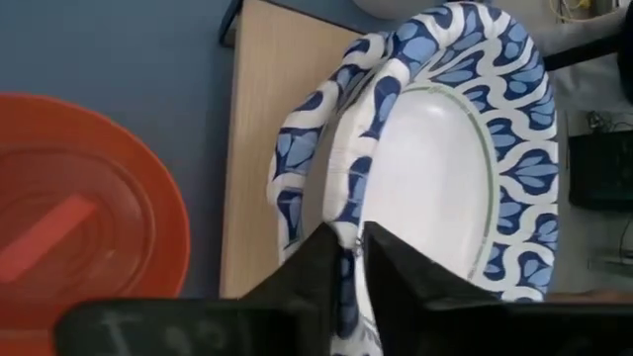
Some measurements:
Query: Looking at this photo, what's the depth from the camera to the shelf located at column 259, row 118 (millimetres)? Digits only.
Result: 167
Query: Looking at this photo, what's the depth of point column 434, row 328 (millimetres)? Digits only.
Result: 54
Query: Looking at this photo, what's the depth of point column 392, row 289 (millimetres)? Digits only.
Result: 74
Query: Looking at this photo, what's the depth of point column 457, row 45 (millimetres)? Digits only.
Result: 150
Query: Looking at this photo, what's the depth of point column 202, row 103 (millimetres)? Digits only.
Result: 213
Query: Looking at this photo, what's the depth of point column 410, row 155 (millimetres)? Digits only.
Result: 175
